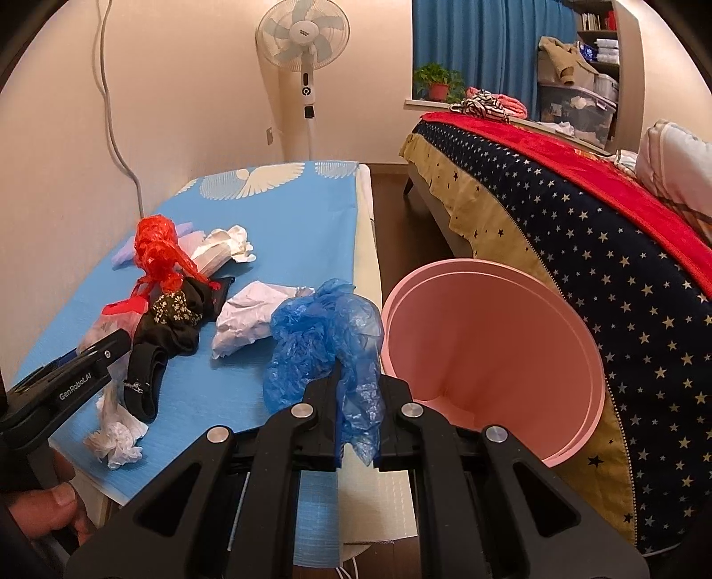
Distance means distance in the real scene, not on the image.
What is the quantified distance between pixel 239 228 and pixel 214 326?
0.17 metres

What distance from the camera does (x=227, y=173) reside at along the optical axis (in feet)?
1.94

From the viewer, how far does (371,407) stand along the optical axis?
0.281ft

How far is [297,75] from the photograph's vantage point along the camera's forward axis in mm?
1191

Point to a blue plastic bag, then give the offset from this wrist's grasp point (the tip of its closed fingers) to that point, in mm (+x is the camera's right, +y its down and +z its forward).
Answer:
[324,338], offset (-16, -15, -2)

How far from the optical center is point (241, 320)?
19.1 cm

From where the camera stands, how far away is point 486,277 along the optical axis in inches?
12.57

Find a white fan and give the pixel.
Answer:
[305,40]

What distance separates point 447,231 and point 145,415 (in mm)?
748

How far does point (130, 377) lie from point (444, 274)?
33.5 centimetres

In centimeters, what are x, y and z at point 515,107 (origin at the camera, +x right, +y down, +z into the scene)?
(104.7, -121.5, 126.2)

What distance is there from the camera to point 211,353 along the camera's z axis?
20.5 cm

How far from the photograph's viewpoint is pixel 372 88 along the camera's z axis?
1.26 meters

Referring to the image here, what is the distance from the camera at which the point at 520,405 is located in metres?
0.31

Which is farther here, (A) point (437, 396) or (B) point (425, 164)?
(B) point (425, 164)

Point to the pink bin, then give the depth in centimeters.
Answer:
[494, 356], 35.7 centimeters

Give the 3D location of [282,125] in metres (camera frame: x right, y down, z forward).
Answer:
(-0.438, -1.004, 1.384)

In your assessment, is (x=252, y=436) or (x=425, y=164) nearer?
(x=252, y=436)

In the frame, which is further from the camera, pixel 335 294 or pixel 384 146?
pixel 384 146

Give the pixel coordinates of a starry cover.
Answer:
(623,249)

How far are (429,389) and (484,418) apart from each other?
0.374 feet
